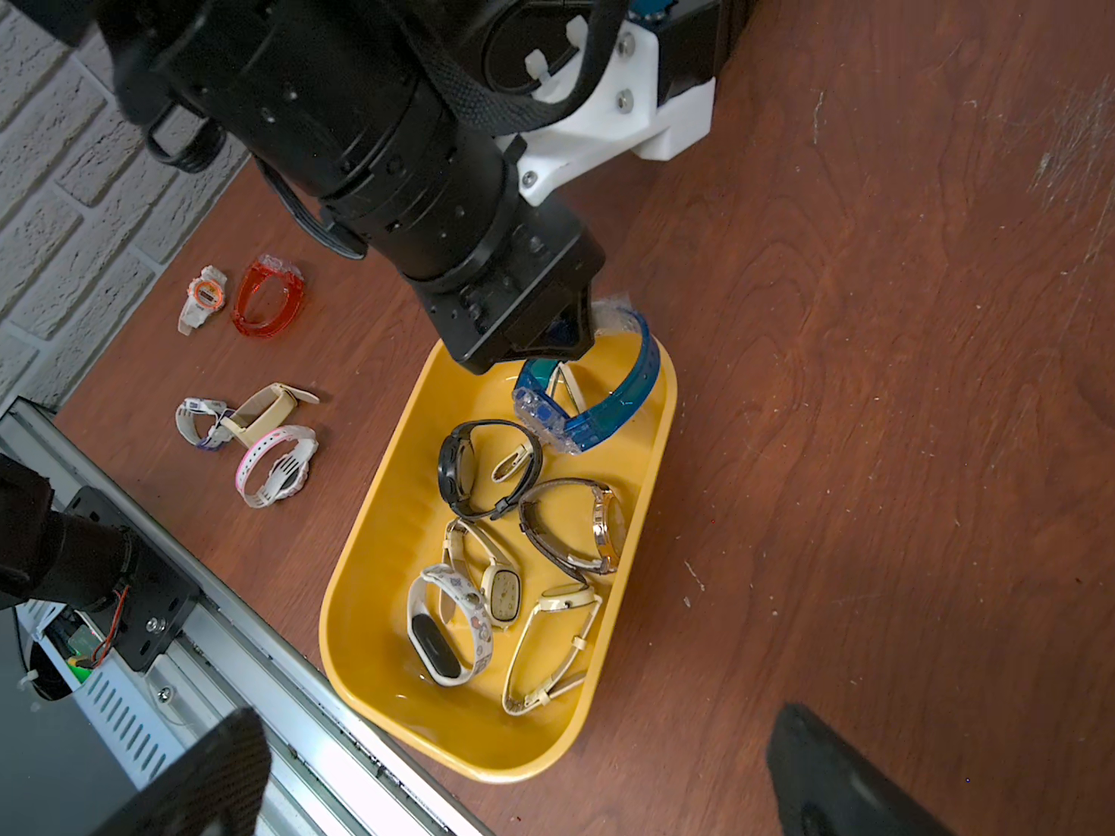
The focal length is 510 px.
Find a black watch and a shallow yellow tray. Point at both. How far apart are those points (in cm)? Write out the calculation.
Black watch: at (456, 453), depth ≈ 33.3 cm
Shallow yellow tray: at (456, 725), depth ≈ 28.3 cm
Gap across the image ≈ 14.0 cm
Depth gap = 33.3 - 28.3 = 5.0 cm
Straight-line distance = √(gap across the image² + depth gap²) = √(14.0² + 5.0²) = 14.9 cm
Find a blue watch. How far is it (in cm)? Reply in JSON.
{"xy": [573, 434], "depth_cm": 25.9}
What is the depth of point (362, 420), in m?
0.422
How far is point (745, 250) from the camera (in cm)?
37.9
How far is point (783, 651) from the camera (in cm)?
27.9
